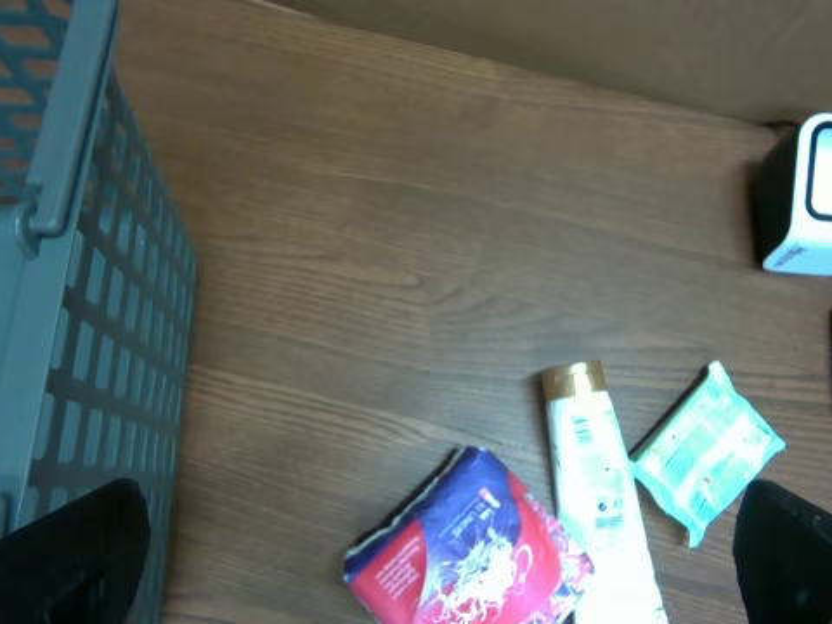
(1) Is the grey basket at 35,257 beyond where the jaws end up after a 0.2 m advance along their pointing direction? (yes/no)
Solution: No
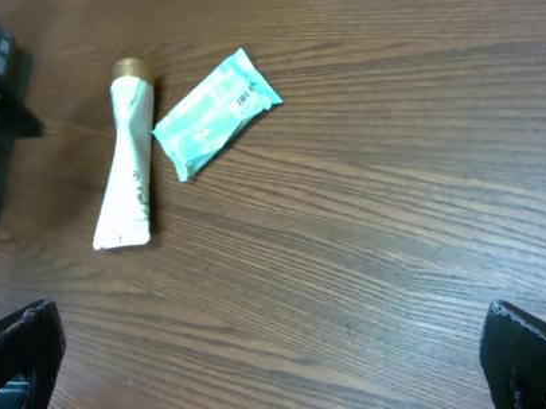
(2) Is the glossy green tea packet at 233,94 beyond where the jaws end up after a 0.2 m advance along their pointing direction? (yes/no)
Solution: Yes
